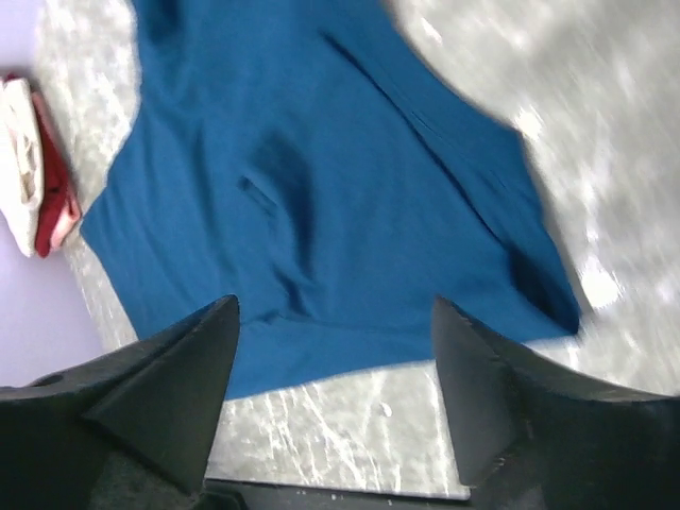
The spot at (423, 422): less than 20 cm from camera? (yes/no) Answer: No.
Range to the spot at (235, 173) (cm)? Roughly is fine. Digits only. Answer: 36
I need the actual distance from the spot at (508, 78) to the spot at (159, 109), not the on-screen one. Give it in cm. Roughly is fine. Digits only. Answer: 34
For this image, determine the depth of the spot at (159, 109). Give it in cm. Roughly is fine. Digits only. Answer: 41
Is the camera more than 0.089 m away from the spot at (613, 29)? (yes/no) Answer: Yes.
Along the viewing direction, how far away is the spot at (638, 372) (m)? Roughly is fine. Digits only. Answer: 0.20
